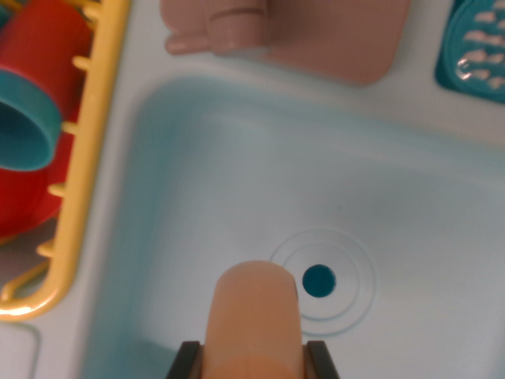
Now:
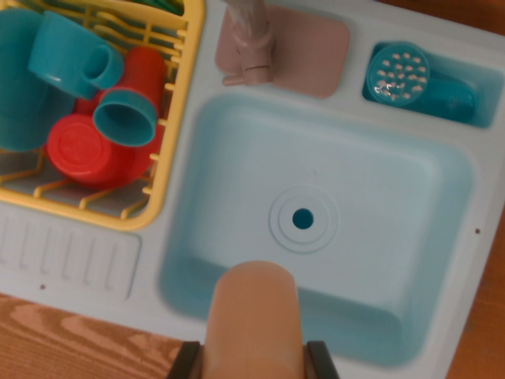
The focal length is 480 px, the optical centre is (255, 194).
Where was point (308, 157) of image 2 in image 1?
[328, 183]
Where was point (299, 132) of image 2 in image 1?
[314, 143]
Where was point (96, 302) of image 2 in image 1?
out of view
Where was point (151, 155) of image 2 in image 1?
[52, 189]
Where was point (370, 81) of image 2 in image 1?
[450, 54]
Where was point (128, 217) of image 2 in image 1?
[15, 297]
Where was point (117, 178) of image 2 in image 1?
[13, 219]
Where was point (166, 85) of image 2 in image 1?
[76, 60]
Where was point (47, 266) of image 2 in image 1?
out of view
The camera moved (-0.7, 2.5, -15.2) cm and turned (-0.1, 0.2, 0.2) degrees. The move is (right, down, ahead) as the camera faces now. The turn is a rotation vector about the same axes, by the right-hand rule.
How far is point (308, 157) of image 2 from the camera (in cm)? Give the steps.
Match in image 1: (328, 183)
Lens distortion: small
Corrected for the turn = (328, 183) rotated by (0.1, -0.2, -0.2) degrees = (326, 182)
Disparity in y = 182 − 157 = 25 px
Pixels from centre = 182 − 194 = -12 px
Depth = (focal length × move down − pixels from centre × move ahead) / disparity = (480 × 2.5 − (-12) × (-15.2)) / 25 = (1200 − 182.4) / 25 = 1017.6 / 25 = 40.7 cm
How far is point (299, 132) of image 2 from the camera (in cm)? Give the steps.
Match in image 1: (314, 143)
Lens distortion: small
Corrected for the turn = (314, 143) rotated by (0.1, -0.2, -0.2) degrees = (312, 142)
Disparity in x = 312 − 299 = 13 px
Pixels from centre = 312 − 255 = 57 px
Depth = (focal length × move right − pixels from centre × move ahead) / disparity = (480 × (-0.7) − 57 × (-15.2)) / 13 = (-336 − (-866.4)) / 13 = 530.4 / 13 = 40.8 cm
